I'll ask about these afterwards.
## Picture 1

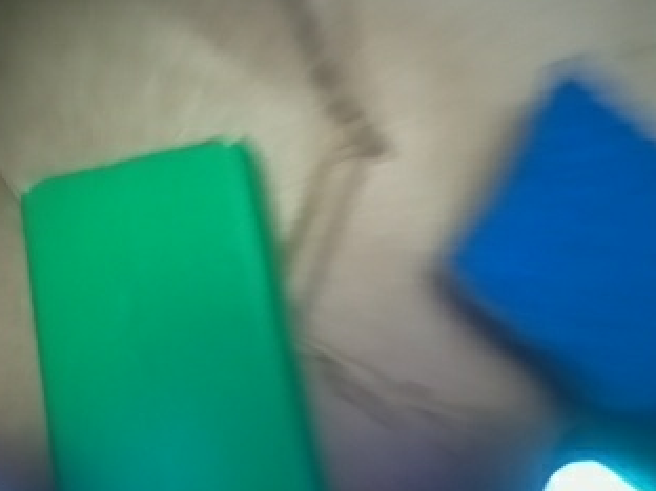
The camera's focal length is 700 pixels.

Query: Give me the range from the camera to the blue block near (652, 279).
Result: 8.6 cm
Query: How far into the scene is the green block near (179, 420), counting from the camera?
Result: 7.5 cm
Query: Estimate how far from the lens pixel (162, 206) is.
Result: 7.9 cm
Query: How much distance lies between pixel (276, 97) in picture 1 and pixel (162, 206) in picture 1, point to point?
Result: 2.7 cm
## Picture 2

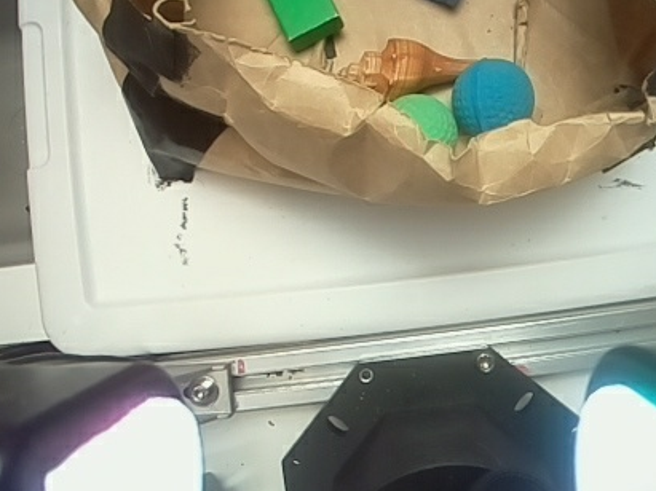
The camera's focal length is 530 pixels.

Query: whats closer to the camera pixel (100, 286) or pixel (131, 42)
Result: pixel (131, 42)
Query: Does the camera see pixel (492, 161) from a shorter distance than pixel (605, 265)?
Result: yes
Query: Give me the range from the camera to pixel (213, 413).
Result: 28.7 cm
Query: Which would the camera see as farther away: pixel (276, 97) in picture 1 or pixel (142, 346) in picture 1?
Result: pixel (276, 97) in picture 1
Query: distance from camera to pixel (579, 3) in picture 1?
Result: 9.8 cm
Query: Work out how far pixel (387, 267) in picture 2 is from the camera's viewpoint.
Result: 27.8 cm
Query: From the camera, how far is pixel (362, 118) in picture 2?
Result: 16.2 cm
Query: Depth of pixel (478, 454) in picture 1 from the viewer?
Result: 9.5 cm
